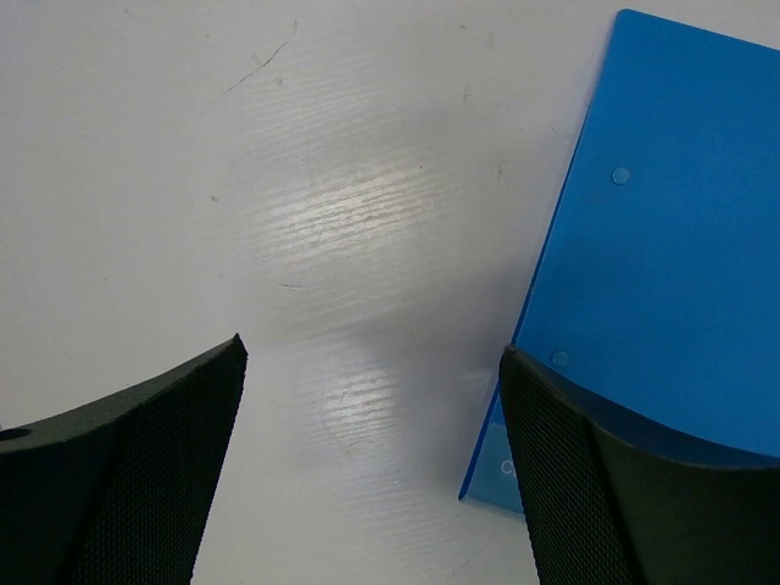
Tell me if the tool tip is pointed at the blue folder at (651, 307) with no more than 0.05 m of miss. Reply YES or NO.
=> NO
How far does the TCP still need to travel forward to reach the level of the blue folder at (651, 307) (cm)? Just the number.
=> 5.5
